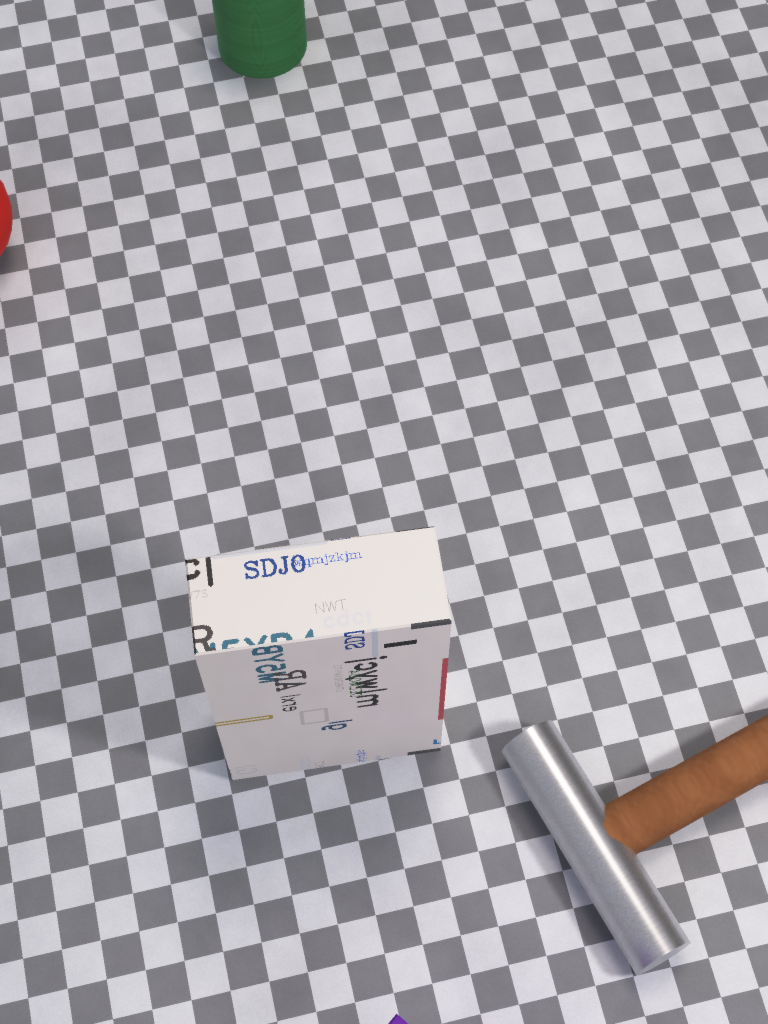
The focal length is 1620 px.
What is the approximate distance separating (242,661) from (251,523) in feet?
0.625

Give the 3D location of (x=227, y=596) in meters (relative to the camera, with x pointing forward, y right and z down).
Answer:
(0.595, -0.057, 0.031)

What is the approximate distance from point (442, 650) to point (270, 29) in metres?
0.409

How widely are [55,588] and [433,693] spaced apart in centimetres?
20.9

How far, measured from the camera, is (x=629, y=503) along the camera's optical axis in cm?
78.4

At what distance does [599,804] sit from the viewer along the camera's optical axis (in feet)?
2.282

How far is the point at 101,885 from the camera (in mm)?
704

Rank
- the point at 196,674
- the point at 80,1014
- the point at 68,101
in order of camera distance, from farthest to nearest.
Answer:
the point at 68,101, the point at 196,674, the point at 80,1014

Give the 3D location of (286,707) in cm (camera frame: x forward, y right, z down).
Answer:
(64.9, -3.9, 7.8)

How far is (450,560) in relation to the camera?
30.37 inches

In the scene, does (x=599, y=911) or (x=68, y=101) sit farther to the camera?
(x=68, y=101)

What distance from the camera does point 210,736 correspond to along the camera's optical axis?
2.407ft

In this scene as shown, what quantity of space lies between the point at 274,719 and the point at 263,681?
45 mm

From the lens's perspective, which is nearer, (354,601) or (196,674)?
(354,601)

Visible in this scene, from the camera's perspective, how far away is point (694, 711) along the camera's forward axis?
73.8 cm

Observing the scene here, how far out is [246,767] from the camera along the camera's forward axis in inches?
27.97

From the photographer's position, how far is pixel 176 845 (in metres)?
0.712

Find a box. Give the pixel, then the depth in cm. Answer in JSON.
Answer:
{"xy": [323, 650], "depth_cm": 59.9}
